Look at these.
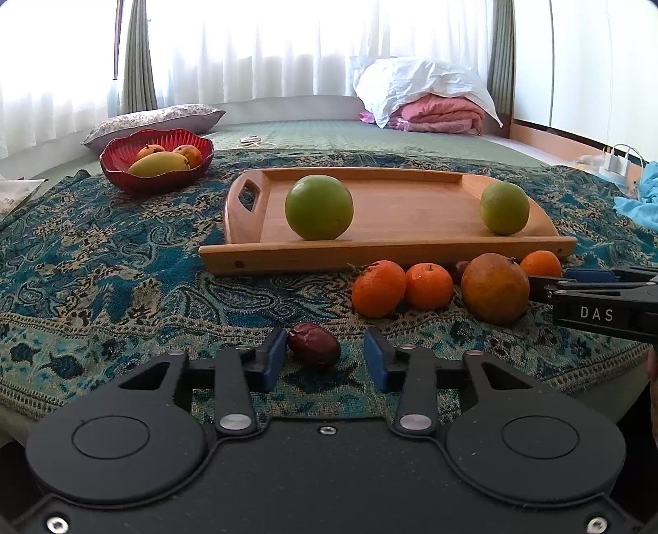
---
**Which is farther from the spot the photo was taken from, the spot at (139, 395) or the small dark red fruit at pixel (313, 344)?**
small dark red fruit at pixel (313, 344)

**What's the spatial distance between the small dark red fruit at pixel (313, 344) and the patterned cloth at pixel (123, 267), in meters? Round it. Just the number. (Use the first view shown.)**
0.20

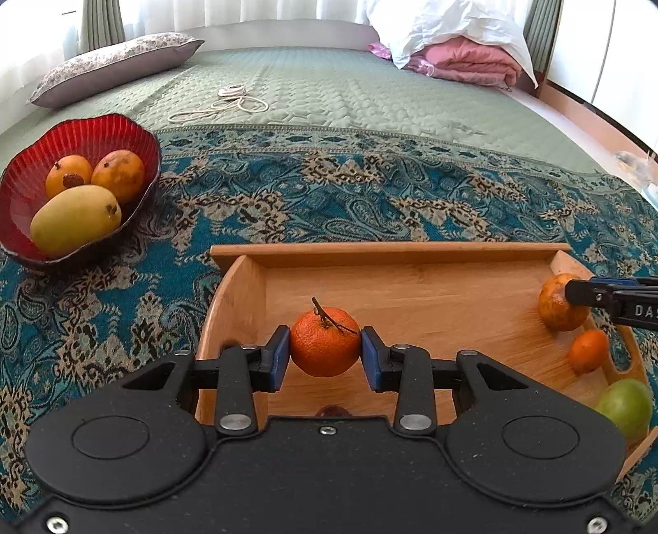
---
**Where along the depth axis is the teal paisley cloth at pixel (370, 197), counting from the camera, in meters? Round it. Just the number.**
0.33

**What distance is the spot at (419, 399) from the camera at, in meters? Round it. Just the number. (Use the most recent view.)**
0.07

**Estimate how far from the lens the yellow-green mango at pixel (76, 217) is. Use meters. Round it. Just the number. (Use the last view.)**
0.20

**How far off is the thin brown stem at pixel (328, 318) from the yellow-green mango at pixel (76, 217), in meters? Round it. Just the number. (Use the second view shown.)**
0.24

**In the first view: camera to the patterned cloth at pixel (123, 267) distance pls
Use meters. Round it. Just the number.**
0.23

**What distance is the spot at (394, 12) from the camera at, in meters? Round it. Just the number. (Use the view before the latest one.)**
1.32

